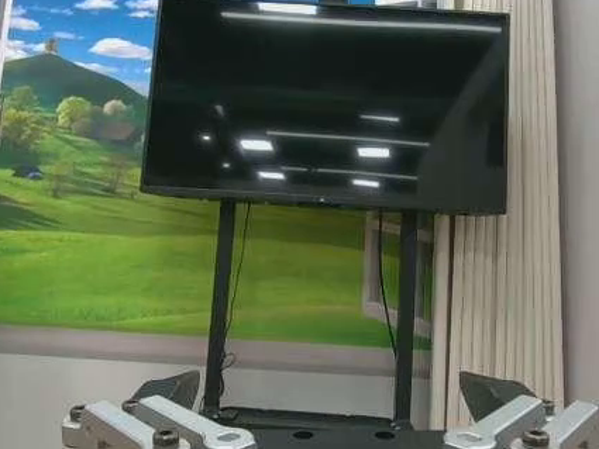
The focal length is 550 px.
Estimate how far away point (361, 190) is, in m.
1.438
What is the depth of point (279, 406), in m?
1.610
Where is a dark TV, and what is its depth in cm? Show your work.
Position in the image: (286, 103)
Endpoints: (151, 94), (507, 115)
Size in pixels = sqrt((507 - 151)**2 + (115 - 94)**2) = 357 px
Actual size ~ 94.4 cm
Distance = focal length * actual size / size in pixels = 550 * 94.4 / 357 = 145.4 cm
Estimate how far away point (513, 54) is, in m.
1.640
